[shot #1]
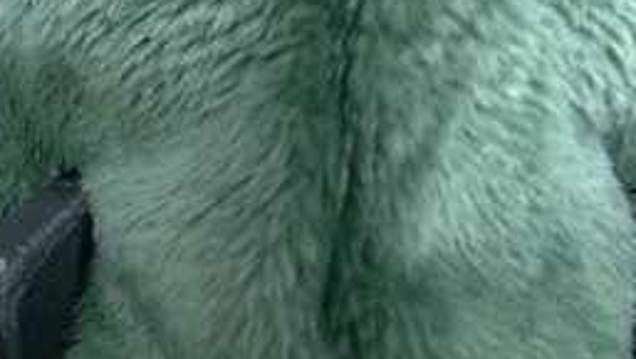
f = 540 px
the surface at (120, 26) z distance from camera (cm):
8.0
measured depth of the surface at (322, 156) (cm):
7.6
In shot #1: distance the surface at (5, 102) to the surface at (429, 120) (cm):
6.9
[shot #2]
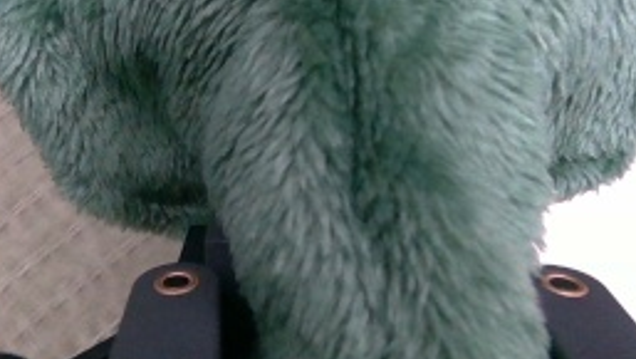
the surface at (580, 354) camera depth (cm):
6.5
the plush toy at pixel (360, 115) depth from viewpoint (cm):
7.1
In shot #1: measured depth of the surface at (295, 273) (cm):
7.6
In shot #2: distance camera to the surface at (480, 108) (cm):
7.3
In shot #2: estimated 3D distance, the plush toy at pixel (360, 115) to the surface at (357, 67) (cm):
0.6
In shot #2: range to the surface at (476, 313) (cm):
6.6
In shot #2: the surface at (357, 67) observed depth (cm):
7.2
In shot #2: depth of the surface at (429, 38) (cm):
7.2
